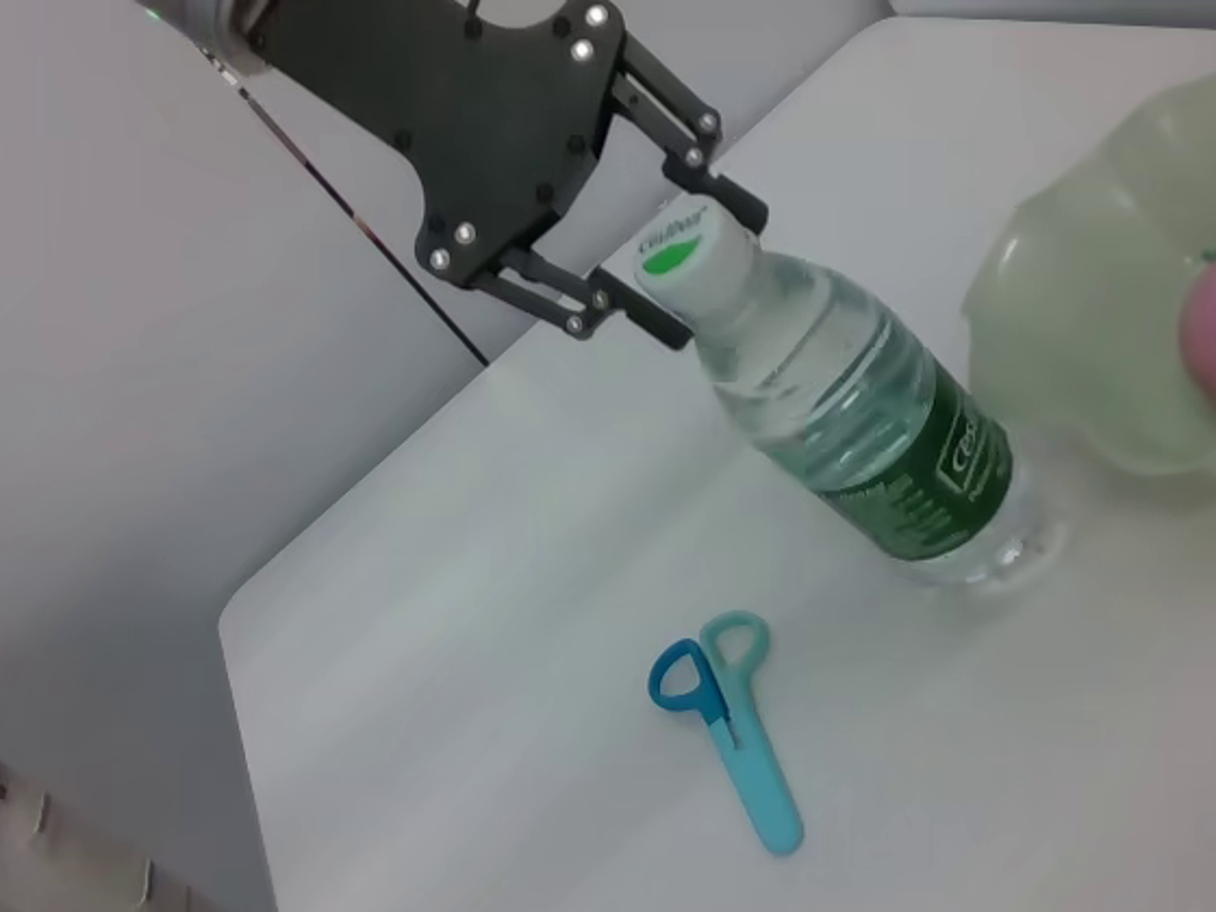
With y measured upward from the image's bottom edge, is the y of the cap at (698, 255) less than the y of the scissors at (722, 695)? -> no
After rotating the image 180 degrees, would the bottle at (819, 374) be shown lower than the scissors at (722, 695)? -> yes
